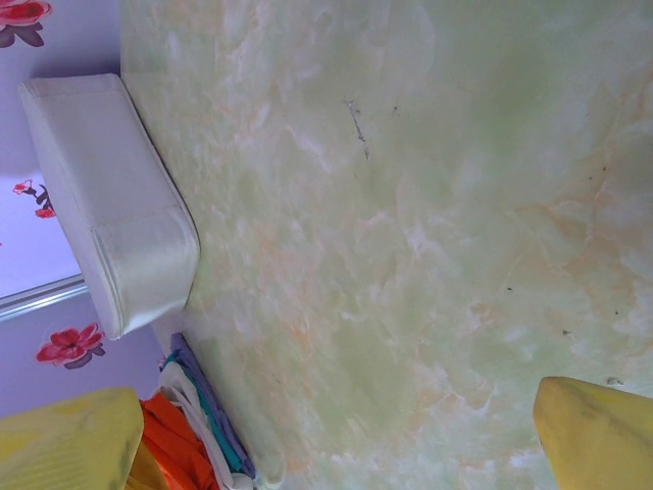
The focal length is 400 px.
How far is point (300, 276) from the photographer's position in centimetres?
26.1

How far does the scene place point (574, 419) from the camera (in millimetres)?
79

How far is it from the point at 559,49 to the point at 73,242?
0.50 meters

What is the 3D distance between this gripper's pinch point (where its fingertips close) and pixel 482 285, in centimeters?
8.6

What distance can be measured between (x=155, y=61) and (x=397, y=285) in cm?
29.8

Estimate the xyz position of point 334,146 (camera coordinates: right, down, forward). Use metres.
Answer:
(0.002, -0.049, 0.196)

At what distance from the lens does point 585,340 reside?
12.8cm

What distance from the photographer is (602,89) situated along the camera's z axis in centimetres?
10.4

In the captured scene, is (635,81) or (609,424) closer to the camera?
(609,424)

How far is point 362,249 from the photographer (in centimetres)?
20.3

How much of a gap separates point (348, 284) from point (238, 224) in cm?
12.7

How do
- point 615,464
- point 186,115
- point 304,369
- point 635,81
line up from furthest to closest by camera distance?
point 186,115 > point 304,369 > point 635,81 > point 615,464

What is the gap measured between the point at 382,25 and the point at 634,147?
0.10 meters

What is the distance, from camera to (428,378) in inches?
7.63

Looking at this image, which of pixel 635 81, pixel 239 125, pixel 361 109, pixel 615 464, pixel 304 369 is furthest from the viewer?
pixel 304 369

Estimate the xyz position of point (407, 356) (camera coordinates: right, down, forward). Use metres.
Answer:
(0.040, 0.056, 0.201)

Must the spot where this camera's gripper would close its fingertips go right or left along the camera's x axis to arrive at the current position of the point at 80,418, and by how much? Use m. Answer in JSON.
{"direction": "left", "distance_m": 0.049}

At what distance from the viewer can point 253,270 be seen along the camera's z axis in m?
0.32

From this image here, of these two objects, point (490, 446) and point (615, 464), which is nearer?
point (615, 464)

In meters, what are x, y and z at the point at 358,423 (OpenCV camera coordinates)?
(0.019, 0.117, 0.261)

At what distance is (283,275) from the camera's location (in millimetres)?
279

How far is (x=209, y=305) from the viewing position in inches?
17.21

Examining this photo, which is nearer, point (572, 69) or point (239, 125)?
point (572, 69)

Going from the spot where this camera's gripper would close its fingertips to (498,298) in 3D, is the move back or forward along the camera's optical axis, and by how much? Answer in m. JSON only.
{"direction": "forward", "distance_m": 0.056}

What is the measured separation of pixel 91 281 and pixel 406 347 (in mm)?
393

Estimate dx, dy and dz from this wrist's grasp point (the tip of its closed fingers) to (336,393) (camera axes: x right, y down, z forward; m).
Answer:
(0.003, 0.065, 0.180)

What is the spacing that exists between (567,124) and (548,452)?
0.287 feet
